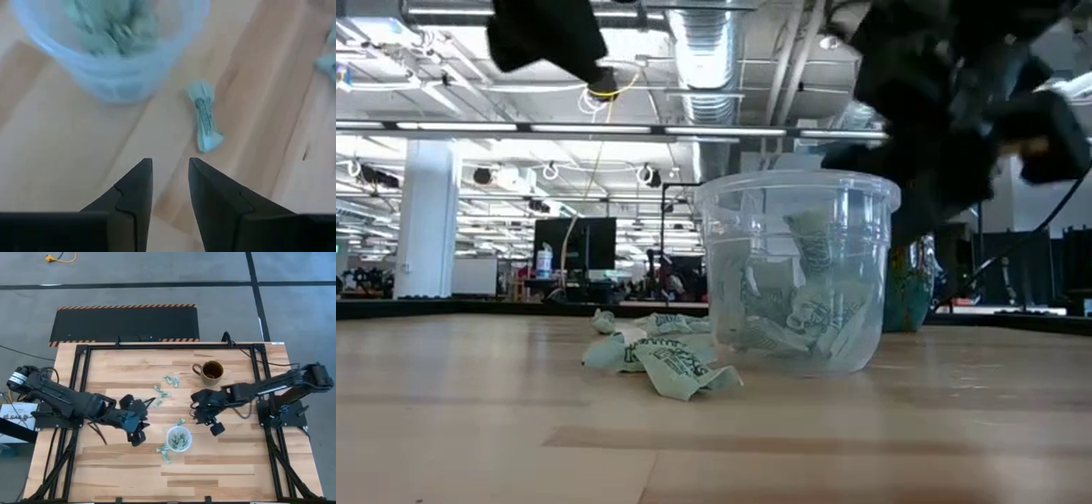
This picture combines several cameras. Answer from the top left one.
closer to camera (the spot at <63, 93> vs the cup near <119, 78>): The cup near <119, 78>.
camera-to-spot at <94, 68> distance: 4.5 inches.
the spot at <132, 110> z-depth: 7.5 inches.
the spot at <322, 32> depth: 9.6 inches.
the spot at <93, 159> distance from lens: 6.9 inches.
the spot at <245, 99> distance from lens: 8.3 inches.
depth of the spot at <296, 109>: 8.4 inches.
